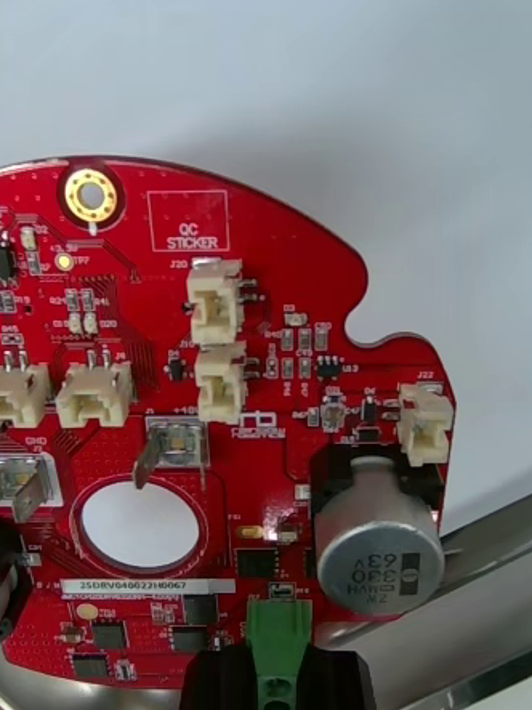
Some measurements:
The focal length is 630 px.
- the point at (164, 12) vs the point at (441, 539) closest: the point at (164, 12)
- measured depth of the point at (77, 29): 11.2 cm
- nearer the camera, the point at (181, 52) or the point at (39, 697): the point at (181, 52)
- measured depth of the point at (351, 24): 11.7 cm
